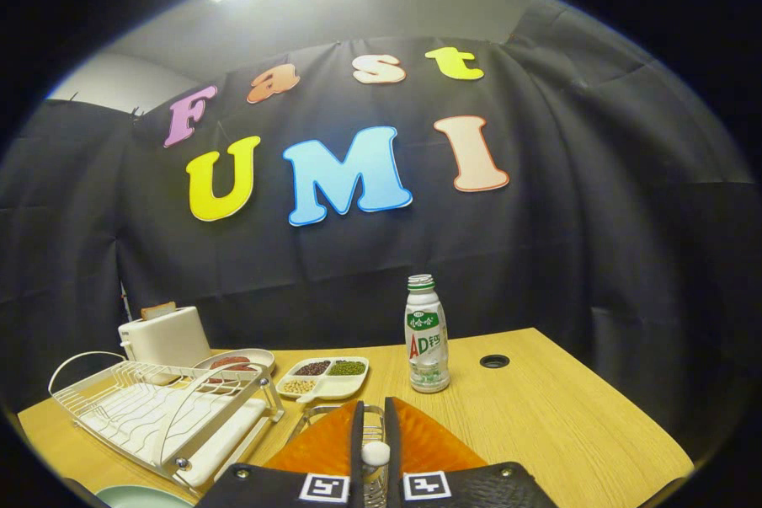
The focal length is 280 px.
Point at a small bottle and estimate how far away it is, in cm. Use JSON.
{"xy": [424, 315], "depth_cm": 37.2}
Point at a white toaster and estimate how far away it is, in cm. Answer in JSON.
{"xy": [162, 340], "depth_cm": 45.0}
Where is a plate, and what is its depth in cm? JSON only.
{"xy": [338, 385], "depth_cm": 43.3}
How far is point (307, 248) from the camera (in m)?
0.726
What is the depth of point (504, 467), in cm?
6.4
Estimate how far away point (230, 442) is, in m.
0.254
